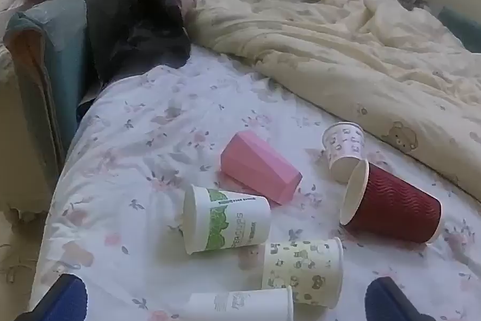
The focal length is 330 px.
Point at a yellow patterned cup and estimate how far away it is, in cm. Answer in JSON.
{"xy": [303, 272], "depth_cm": 27.9}
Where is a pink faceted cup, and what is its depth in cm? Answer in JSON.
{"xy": [260, 168], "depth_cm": 41.3}
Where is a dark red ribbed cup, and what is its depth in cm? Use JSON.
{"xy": [391, 202], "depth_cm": 35.5}
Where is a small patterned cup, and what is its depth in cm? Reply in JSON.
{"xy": [343, 150], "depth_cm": 45.1}
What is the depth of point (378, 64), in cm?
71.9
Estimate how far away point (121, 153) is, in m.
0.452
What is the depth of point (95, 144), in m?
0.457
